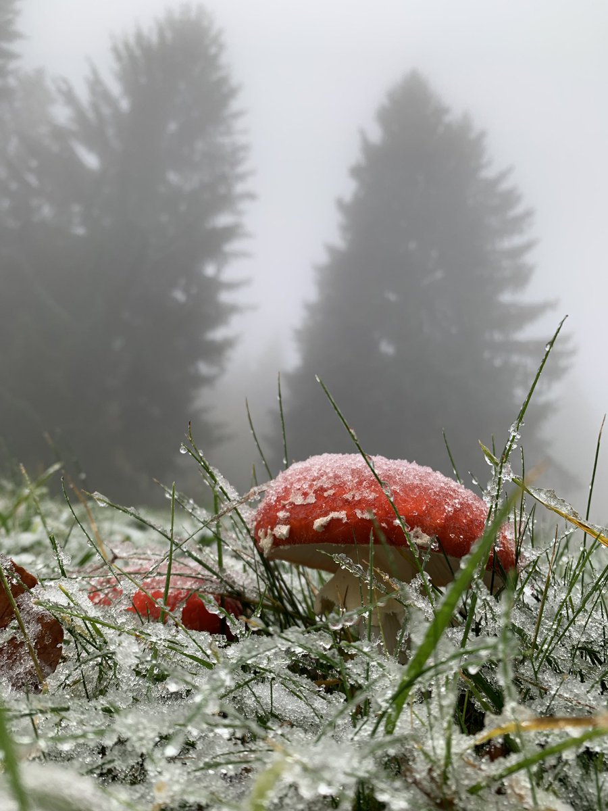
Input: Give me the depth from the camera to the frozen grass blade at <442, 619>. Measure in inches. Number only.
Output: 8.7
